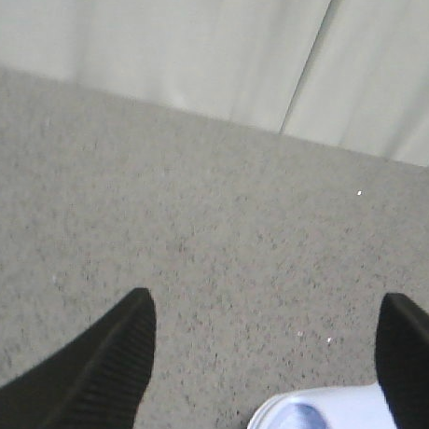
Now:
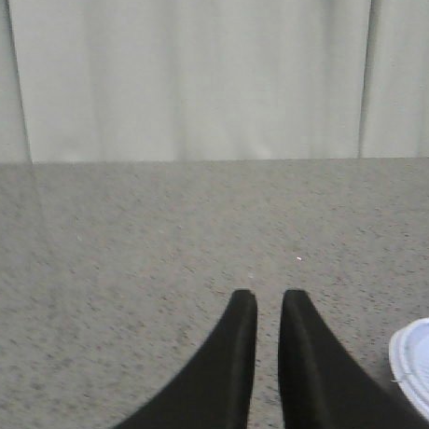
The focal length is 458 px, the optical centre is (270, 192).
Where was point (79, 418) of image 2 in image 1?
out of view
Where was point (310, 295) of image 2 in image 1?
[180, 318]
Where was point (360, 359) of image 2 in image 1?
[214, 421]
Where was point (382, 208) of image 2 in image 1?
[288, 208]
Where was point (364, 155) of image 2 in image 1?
[287, 131]
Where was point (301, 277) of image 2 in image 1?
[177, 291]
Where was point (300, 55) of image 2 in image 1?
[247, 2]
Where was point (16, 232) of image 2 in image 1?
out of view
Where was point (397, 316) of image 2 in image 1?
[268, 362]
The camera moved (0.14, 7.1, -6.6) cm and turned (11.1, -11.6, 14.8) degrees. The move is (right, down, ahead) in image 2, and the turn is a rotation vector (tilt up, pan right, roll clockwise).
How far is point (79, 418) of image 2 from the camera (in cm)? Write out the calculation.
Same point in image 1: out of view, so can't triangulate
Depth ≈ 25.6 cm
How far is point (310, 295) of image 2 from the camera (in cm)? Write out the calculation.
Same point in image 1: (180, 318)
Lens distortion: small
Corrected for the turn = (180, 318) rotated by (-11.1, 11.6, -14.8) degrees = (319, 426)
Shift in y = 426 - 295 = 131 px
Pixels from centre = 426 - 192 = 234 px
Depth = (focal length · move down - pixels from centre · move ahead) / shift = (458 · 7.1 - 234 · (-6.6)) / 131 = (3251.8 - (-1544.4)) / 131 = 4796.2 / 131 = 36.6 cm
